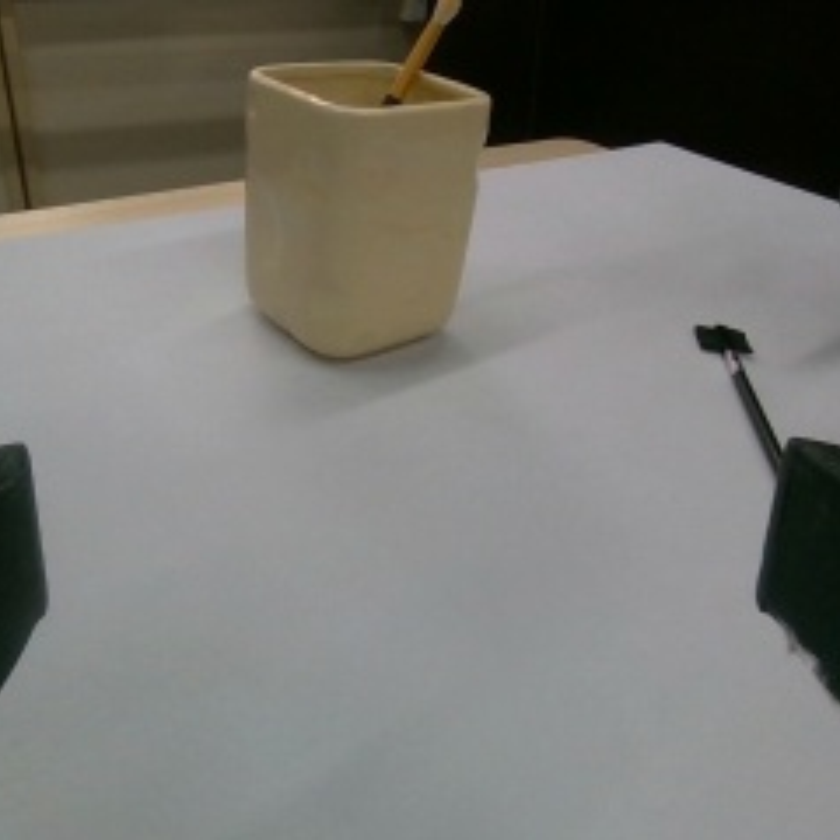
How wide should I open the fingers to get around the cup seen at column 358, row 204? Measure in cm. 9.7
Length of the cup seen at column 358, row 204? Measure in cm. 13.7
